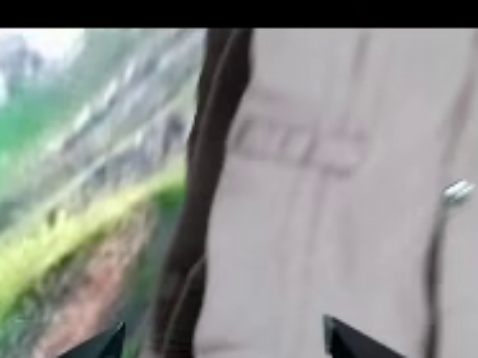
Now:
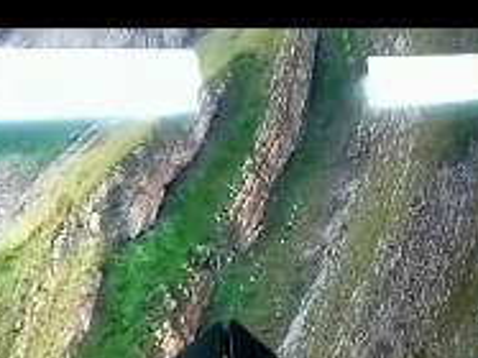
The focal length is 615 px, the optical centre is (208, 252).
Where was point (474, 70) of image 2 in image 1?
out of view
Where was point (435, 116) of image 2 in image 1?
out of view
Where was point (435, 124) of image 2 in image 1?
out of view
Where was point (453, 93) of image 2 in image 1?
out of view
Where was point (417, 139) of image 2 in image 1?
out of view
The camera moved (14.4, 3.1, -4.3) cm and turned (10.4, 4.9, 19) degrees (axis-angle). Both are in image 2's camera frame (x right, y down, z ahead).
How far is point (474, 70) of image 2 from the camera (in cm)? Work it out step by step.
Match in image 1: out of view, so can't triangulate
Estimated depth ≈ 45.4 cm
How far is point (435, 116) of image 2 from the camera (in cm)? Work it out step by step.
Match in image 1: out of view, so can't triangulate
Estimated depth ≈ 42.9 cm
